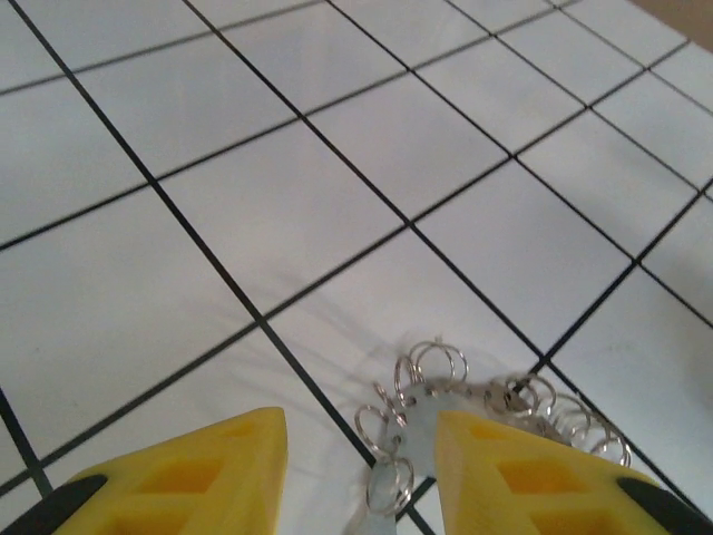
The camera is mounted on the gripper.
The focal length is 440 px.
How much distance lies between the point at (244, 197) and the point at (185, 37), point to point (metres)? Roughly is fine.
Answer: 0.15 m
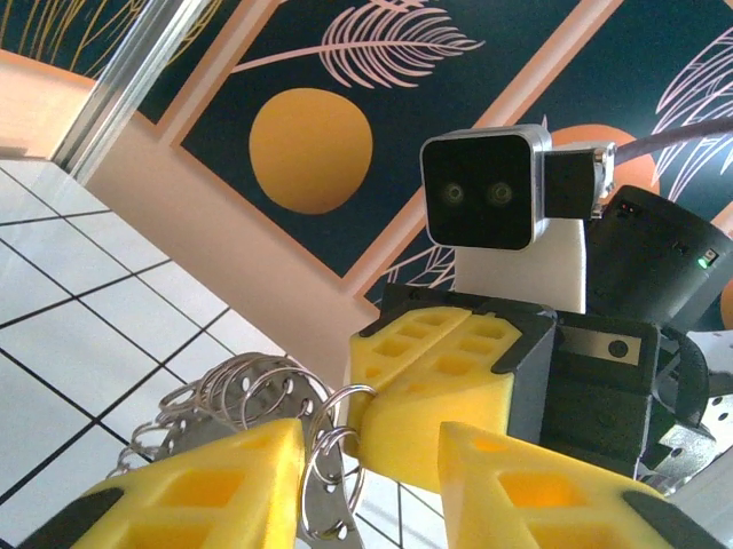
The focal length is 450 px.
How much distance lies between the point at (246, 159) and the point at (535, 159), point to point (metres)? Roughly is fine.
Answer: 0.57 m
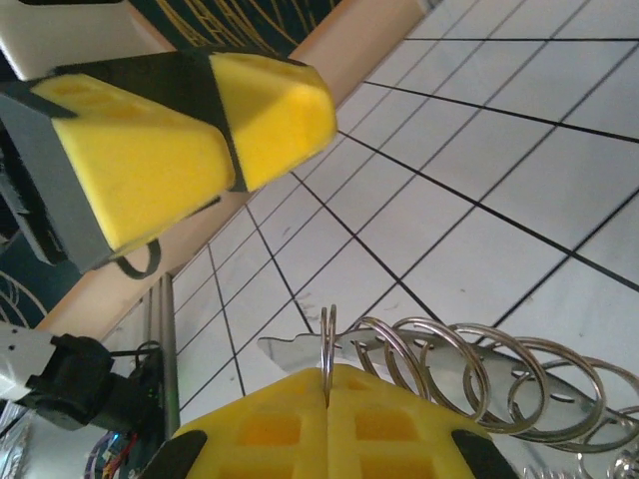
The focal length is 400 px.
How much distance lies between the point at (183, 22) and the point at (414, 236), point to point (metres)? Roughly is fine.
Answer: 0.51 m
